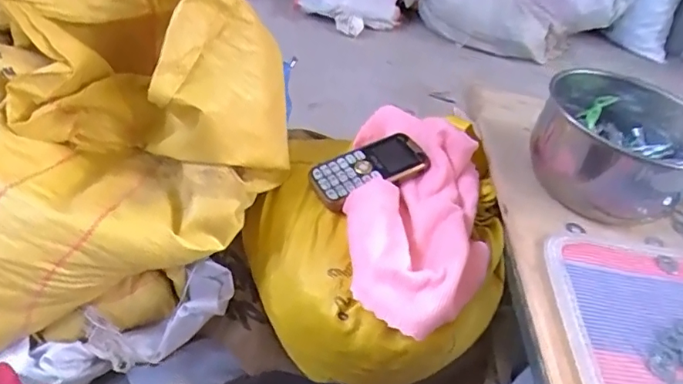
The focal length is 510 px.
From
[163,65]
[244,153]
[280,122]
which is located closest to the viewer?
[163,65]

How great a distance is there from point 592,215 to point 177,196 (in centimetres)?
40.5

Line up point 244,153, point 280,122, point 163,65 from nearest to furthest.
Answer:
point 163,65, point 244,153, point 280,122

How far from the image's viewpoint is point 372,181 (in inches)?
20.80

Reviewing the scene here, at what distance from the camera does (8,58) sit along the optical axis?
45.0 cm

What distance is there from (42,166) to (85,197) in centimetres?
4.8

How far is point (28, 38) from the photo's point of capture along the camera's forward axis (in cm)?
45.7

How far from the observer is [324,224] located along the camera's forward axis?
0.521 metres

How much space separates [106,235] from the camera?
17.43 inches

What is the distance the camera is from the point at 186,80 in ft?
1.450

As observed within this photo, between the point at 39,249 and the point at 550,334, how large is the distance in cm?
42.8

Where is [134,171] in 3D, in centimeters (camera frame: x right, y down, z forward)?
(-21.5, -2.1, 52.9)

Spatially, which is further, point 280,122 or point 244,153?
point 280,122

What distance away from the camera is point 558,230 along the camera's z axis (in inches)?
18.88

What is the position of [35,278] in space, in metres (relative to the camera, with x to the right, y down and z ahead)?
(-0.274, 0.077, 0.455)

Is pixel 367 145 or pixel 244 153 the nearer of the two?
pixel 244 153

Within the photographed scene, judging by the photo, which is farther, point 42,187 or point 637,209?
point 637,209

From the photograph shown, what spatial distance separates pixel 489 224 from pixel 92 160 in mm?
438

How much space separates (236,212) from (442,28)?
5.801 feet

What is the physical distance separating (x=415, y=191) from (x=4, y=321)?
0.427 meters

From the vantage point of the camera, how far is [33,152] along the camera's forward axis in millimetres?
473

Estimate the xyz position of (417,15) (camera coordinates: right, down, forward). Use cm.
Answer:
(26.5, -61.5, 177.7)

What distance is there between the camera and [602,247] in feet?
1.539
